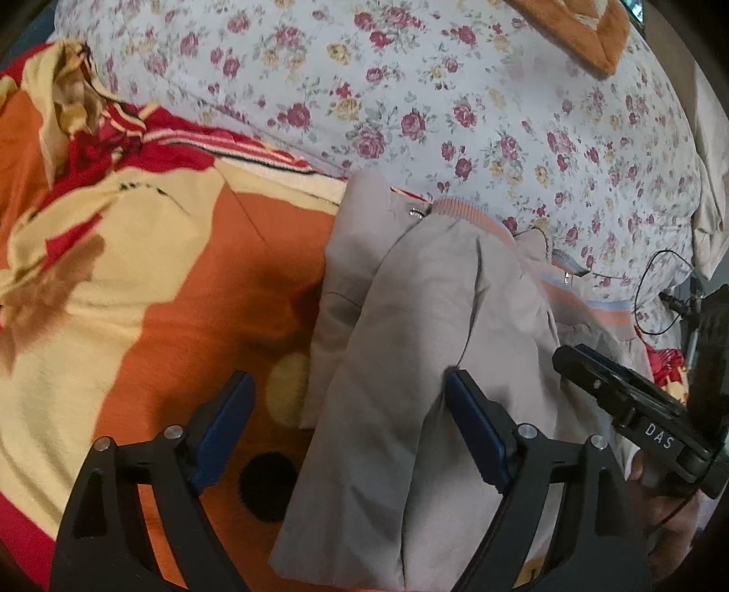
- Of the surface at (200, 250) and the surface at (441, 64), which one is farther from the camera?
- The surface at (441, 64) is the more distant one.
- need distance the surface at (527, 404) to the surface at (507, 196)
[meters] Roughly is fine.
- Roughly 0.24 metres in a straight line.
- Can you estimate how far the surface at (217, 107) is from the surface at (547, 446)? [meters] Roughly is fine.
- They're about 0.34 metres apart.
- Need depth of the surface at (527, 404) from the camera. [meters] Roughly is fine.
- It's 0.12 metres away.
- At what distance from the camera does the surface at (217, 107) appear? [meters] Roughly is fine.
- I'd estimate 0.21 metres.
